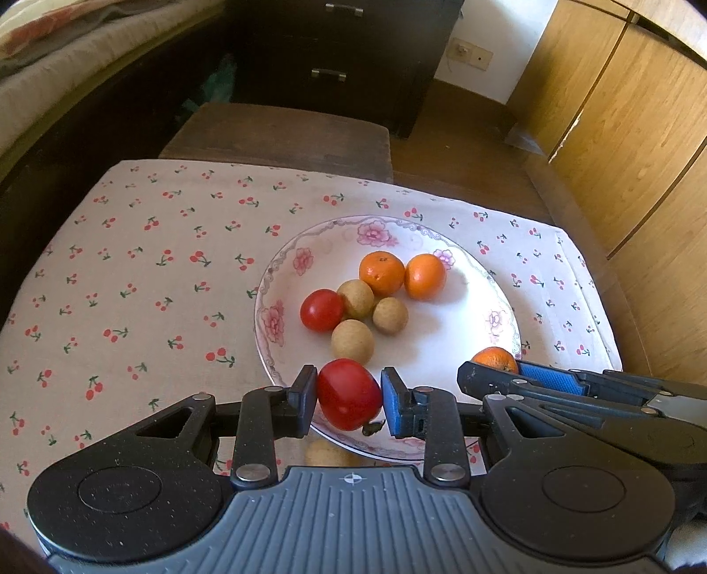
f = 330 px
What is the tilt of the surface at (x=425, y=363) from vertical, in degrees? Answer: 89 degrees
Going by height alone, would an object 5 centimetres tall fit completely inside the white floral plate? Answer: No
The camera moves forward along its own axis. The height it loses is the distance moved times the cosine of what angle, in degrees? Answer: 38 degrees
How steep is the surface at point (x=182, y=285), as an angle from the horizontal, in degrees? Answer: 0 degrees
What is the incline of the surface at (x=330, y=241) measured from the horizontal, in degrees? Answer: 45 degrees
